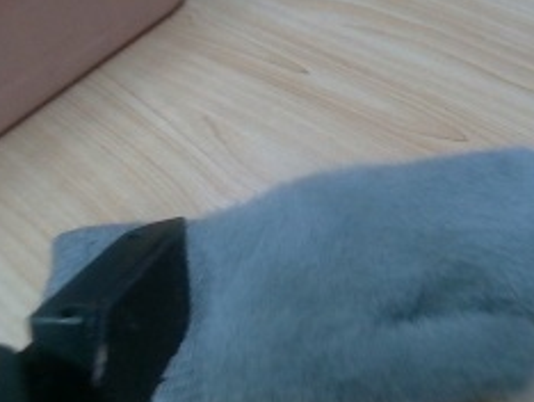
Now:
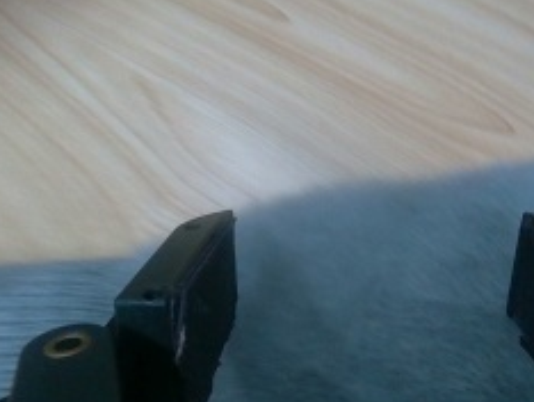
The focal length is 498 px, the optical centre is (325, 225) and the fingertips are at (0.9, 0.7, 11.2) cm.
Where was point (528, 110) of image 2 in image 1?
[479, 126]
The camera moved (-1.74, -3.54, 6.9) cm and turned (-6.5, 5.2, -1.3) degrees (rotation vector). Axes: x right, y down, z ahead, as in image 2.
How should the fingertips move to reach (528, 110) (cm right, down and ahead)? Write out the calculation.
Match in image 1: (479, 126)
Lens distortion: small
Corrected for the turn = (479, 126) rotated by (6.5, -5.2, 1.3) degrees = (437, 72)
Shift in x = 437 − 528 = -91 px
Pixels from centre = 437 − 325 = 112 px
Depth = (focal length × move right − pixels from centre × move ahead) / shift = (498 × (-1.74) − 112 × 6.9) / (-91) = (-866.52 − 772.8) / (-91) = -1639.32 / (-91) = 18.0 cm
Right of the camera = (x − centre x) × depth / focal length = (528 − 325) × 18.0 / 498 = 7.3 cm
Down from the camera = (y − centre y) × depth / focal length = (110 − 225) × 18.0 / 498 = -4.2 cm
From the fingertips = (right, down, depth) − fingertips = (7.3, -4.2, 18.0) − (0.9, 0.7, 11.2) = (6.4, -4.9, 6.8) cm
Is that point where the fingertips would close? no
